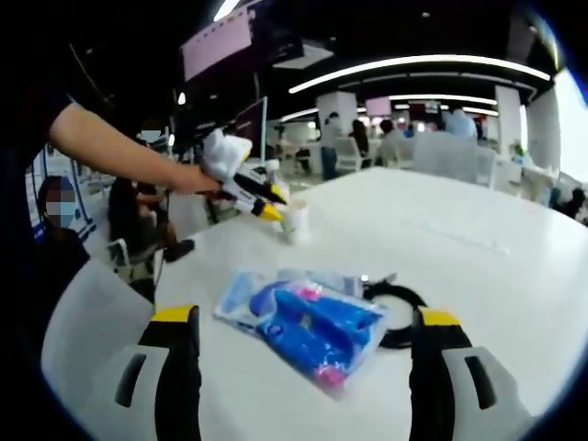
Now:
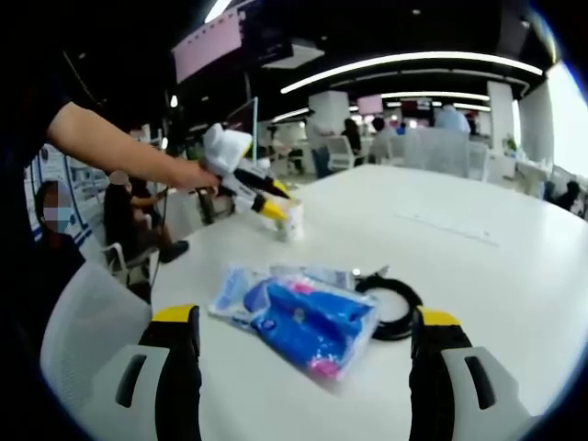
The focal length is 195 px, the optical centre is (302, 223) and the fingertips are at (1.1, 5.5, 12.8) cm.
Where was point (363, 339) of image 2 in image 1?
[370, 347]
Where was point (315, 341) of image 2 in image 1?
[322, 348]
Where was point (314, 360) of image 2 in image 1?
[321, 367]
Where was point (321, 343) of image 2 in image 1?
[328, 350]
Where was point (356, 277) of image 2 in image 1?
[364, 283]
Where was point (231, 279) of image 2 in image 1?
[237, 282]
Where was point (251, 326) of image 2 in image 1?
[256, 331]
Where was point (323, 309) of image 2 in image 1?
[331, 316]
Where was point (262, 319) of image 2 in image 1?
[268, 324]
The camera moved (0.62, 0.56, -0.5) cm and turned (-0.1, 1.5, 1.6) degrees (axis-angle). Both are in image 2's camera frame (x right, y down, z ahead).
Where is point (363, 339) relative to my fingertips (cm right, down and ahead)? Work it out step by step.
Same point in image 1: (370, 347)
Lens distortion: too large to triangulate
Depth ≈ 15.5 cm
Right of the camera ≈ 5.7 cm
Down from the camera ≈ 10.9 cm
From the fingertips = (right, down, depth) - fingertips = (5.7, 10.9, 15.5) - (1.1, 5.5, 12.8) = (4.6, 5.4, 2.7) cm
Between the fingers? no
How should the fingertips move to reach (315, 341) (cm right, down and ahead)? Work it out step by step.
Same point in image 1: (322, 348)
Lens distortion: too large to triangulate
Depth ≈ 18.0 cm
Right of the camera ≈ 1.4 cm
Down from the camera ≈ 12.5 cm
From the fingertips = (right, down, depth) - fingertips = (1.4, 12.5, 18.0) - (1.1, 5.5, 12.8) = (0.3, 7.0, 5.2) cm
Between the fingers? no
